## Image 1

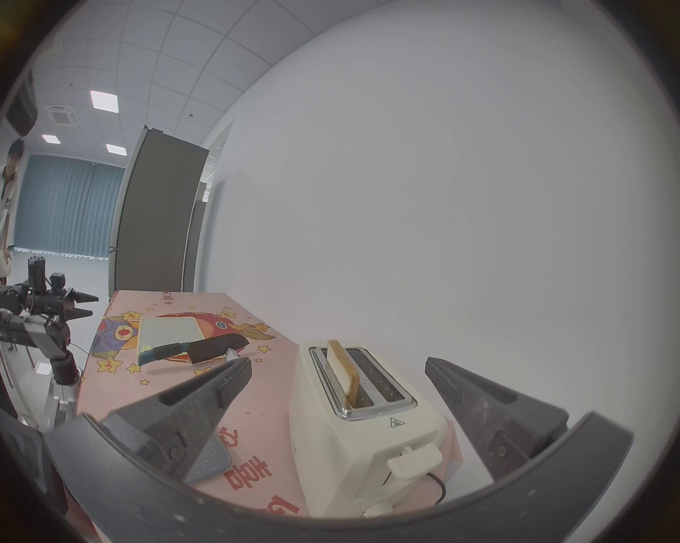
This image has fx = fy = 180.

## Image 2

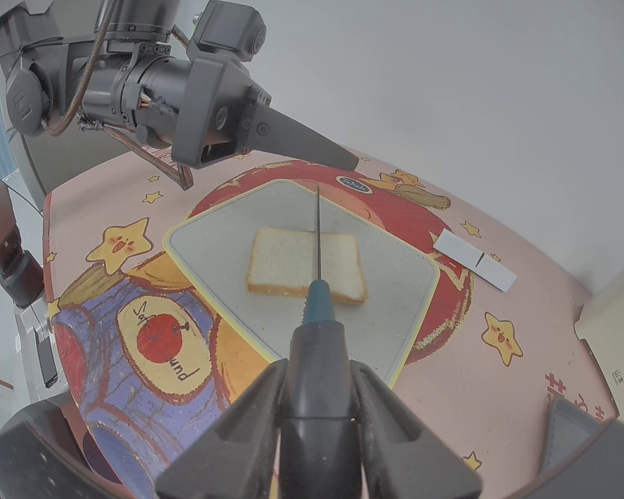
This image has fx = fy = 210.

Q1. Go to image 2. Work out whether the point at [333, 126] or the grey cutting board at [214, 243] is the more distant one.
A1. the point at [333, 126]

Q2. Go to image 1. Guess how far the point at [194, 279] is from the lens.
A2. approx. 56.3 inches

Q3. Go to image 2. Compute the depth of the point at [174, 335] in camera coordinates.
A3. approx. 5.4 inches

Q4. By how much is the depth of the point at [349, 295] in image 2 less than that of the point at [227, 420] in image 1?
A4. 2.2 inches

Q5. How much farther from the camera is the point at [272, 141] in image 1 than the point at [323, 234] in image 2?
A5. 23.4 inches

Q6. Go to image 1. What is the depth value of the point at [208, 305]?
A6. approx. 28.3 inches

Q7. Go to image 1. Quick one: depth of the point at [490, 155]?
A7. approx. 11.5 inches

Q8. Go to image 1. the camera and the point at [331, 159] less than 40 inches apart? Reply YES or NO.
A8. YES

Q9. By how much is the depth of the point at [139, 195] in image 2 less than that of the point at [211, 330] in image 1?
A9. 10.2 inches

